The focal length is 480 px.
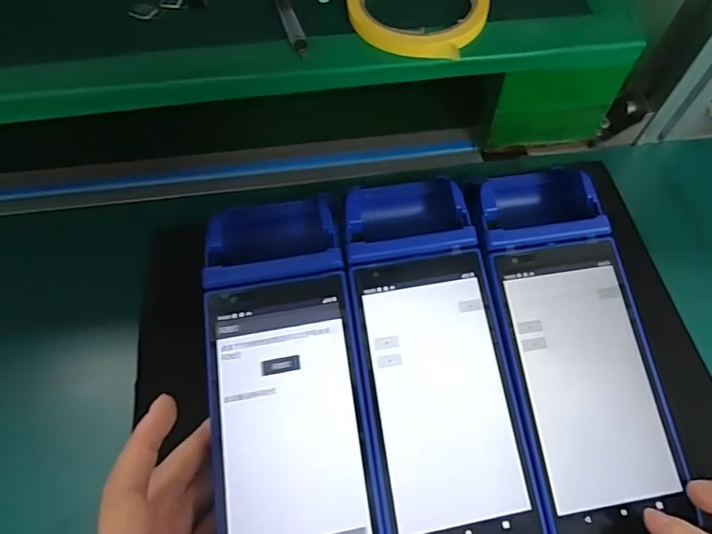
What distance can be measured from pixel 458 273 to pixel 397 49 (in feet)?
0.47

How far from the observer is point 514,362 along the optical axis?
0.875ft

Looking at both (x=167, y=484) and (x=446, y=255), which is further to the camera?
(x=446, y=255)

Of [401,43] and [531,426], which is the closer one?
[531,426]

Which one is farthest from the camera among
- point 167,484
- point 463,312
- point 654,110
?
point 654,110

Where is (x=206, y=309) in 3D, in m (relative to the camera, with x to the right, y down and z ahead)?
(-0.081, 0.023, 0.278)

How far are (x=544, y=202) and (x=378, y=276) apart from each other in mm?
144

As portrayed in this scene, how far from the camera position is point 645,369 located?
10.31 inches

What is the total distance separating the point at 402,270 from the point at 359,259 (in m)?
0.03

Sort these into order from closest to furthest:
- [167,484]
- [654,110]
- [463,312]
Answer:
[167,484] < [463,312] < [654,110]

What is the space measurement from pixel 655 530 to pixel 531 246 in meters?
0.15

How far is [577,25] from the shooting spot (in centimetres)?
30.1

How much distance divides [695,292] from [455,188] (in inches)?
13.66

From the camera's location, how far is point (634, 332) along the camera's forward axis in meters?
0.27

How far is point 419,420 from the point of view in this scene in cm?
26.5

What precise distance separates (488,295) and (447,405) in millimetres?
66

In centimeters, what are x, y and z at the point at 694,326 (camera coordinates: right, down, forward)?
(34.8, 6.1, 46.8)

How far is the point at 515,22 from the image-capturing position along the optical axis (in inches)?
12.42

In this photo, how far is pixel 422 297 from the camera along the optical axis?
28.1 centimetres

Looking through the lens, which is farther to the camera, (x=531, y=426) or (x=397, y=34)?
(x=397, y=34)

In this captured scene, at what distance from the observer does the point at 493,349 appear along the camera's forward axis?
27.0 centimetres

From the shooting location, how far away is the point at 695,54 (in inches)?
11.58

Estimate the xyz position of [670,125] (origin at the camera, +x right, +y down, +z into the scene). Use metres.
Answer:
(0.253, -0.114, 0.356)
